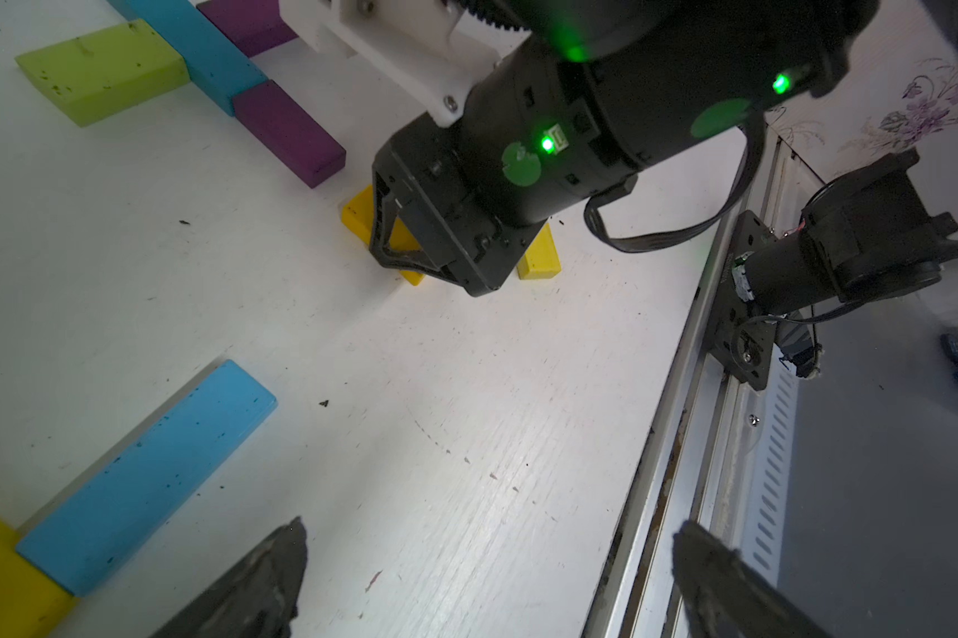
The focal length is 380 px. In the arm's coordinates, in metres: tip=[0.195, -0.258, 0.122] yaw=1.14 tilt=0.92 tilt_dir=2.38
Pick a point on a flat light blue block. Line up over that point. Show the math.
Flat light blue block: pixel (145, 476)
Going straight down, the gripper lands at: (402, 516)
Gap right in the image ≈ -0.106 m
Gap up in the image ≈ 0.017 m
Image right, in the arm's axes = (cos(yaw), sin(yaw)) = (cos(1.14), sin(1.14)) = (0.418, 0.909)
Image up, in the arm's axes = (-sin(yaw), cos(yaw)) = (-0.909, 0.418)
Move = gap right * image right + gap up * image up = -0.106 * (0.418, 0.909) + 0.017 * (-0.909, 0.418) = (-0.060, -0.089) m
Target = tip + move = (0.195, -0.258) + (-0.060, -0.089) = (0.135, -0.347) m
Distance to move = sqrt((-0.060)^2 + (-0.089)^2) = 0.107 m
Lined up before moving (within 0.02 m)? 0.107 >= 0.02, so no
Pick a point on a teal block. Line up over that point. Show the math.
Teal block: pixel (204, 53)
Going straight down, the gripper lands at: (402, 516)
Gap right in the image ≈ -0.135 m
Gap up in the image ≈ 0.231 m
Image right, in the arm's axes = (cos(yaw), sin(yaw)) = (cos(1.14), sin(1.14)) = (0.418, 0.909)
Image up, in the arm's axes = (-sin(yaw), cos(yaw)) = (-0.909, 0.418)
Move = gap right * image right + gap up * image up = -0.135 * (0.418, 0.909) + 0.231 * (-0.909, 0.418) = (-0.266, -0.026) m
Target = tip + move = (0.195, -0.258) + (-0.266, -0.026) = (-0.071, -0.284) m
Distance to move = sqrt((-0.266)^2 + (-0.026)^2) = 0.267 m
Lined up before moving (within 0.02 m)? 0.267 >= 0.02, so no
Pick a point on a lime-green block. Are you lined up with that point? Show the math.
Lime-green block: pixel (105, 69)
Going straight down, the gripper lands at: (402, 516)
Gap right in the image ≈ -0.169 m
Gap up in the image ≈ 0.198 m
Image right, in the arm's axes = (cos(yaw), sin(yaw)) = (cos(1.14), sin(1.14)) = (0.418, 0.909)
Image up, in the arm's axes = (-sin(yaw), cos(yaw)) = (-0.909, 0.418)
Move = gap right * image right + gap up * image up = -0.169 * (0.418, 0.909) + 0.198 * (-0.909, 0.418) = (-0.251, -0.071) m
Target = tip + move = (0.195, -0.258) + (-0.251, -0.071) = (-0.056, -0.329) m
Distance to move = sqrt((-0.251)^2 + (-0.071)^2) = 0.261 m
Lined up (within 0.02 m)? 0.261 >= 0.02, so no
